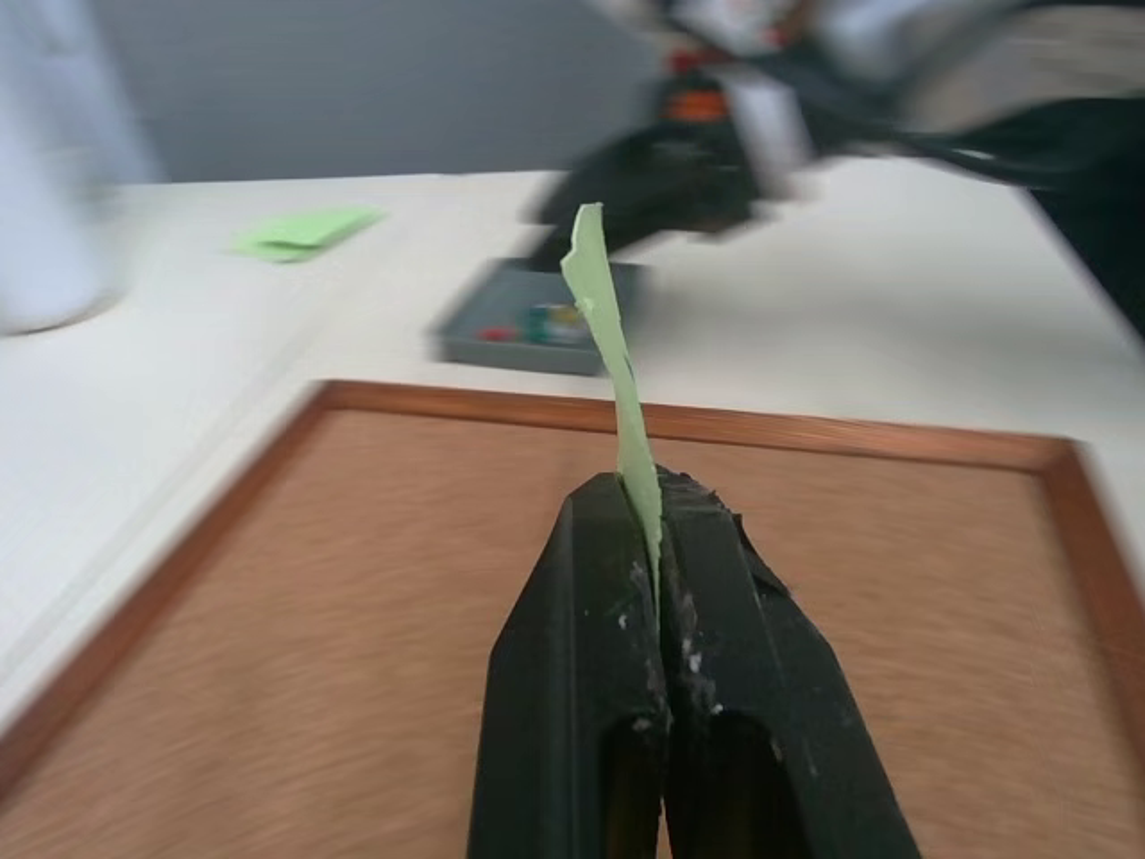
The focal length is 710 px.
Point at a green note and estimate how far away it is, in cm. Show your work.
Position in the image: (299, 237)
Opposite edges: (237, 251), (378, 219)
Apparent span = √((378 − 237)² + (251 − 219)²) = 145 px
True span ≈ 10.3 cm
Distance from the camera = focal length × true span / apparent span = 710 × 10.3 / 145 = 50.4 cm
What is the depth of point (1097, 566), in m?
0.20
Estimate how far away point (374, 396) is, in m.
0.30
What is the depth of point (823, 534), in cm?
21.9
